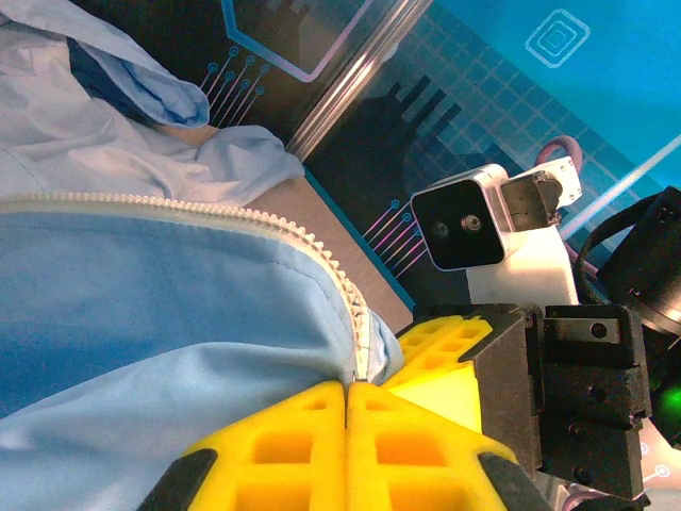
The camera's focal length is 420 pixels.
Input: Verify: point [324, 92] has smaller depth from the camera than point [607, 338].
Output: No.
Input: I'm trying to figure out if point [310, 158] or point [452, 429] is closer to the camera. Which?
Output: Measured from the camera, the closer of point [310, 158] and point [452, 429] is point [452, 429].
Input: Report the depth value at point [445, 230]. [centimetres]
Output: The distance between the lens and point [445, 230] is 19.2 cm.
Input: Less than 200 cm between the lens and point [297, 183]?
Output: Yes.
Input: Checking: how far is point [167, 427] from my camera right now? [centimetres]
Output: The estimated depth of point [167, 427] from the camera is 10.7 cm.
